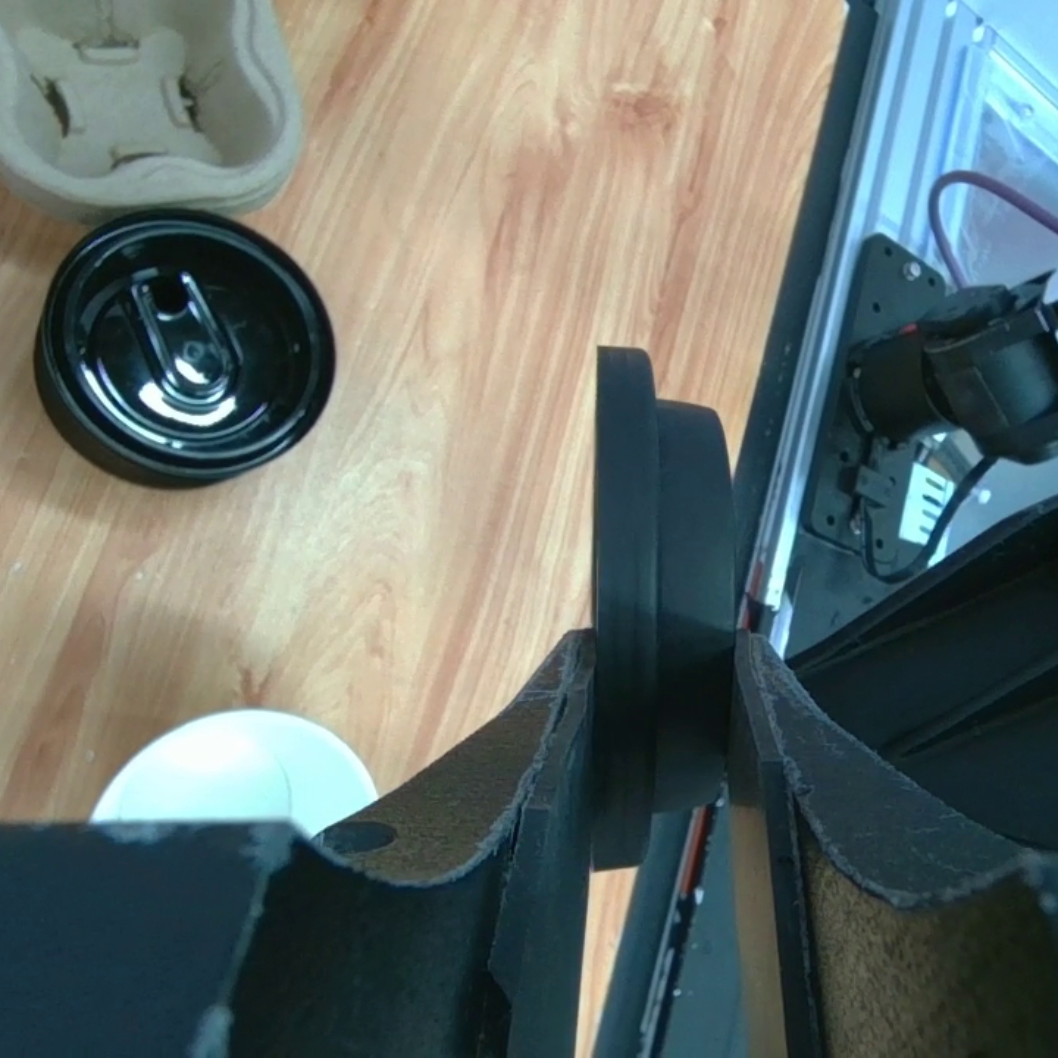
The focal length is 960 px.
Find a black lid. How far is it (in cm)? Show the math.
Pixel: (181, 340)
Endpoints: (185, 210), (185, 485)
Apparent span = 485 - 210 = 275 px
True span ≈ 9.1 cm
Distance from the camera = focal length × true span / apparent span = 960 × 9.1 / 275 = 31.8 cm
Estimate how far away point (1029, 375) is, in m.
0.458
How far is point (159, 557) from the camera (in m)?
0.374
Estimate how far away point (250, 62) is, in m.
0.347
